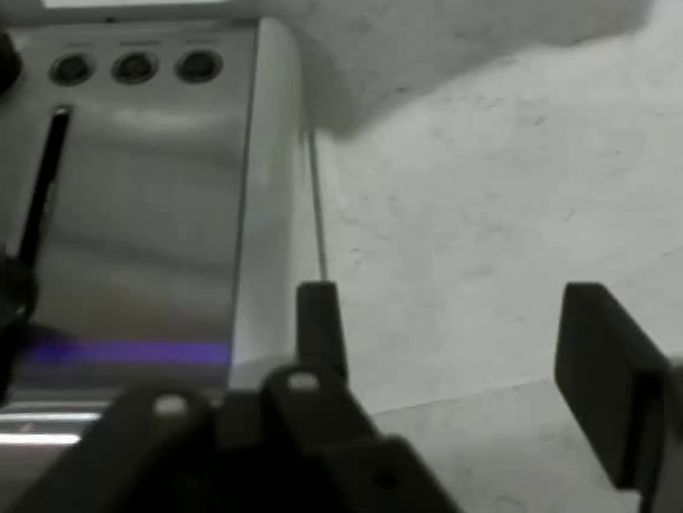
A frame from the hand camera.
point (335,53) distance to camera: 14.0 in
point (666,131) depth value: 15.6 in
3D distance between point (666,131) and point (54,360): 11.3 in
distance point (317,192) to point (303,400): 12.5 in
